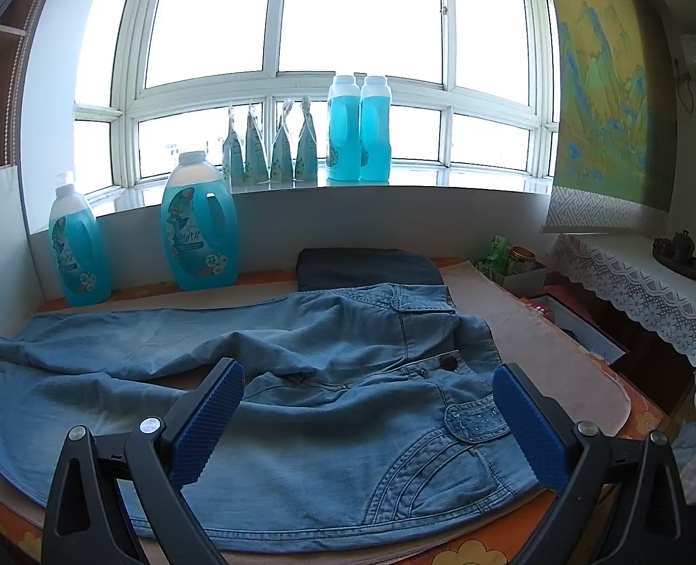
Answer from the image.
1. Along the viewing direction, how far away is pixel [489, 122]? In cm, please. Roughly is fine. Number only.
132
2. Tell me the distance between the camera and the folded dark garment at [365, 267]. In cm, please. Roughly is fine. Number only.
57
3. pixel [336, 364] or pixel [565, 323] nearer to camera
pixel [336, 364]
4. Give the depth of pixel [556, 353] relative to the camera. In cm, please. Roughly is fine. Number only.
38
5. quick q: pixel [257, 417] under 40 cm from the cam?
yep
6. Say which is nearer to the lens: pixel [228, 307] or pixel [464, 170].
pixel [228, 307]
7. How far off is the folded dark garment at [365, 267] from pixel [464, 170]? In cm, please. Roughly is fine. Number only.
101
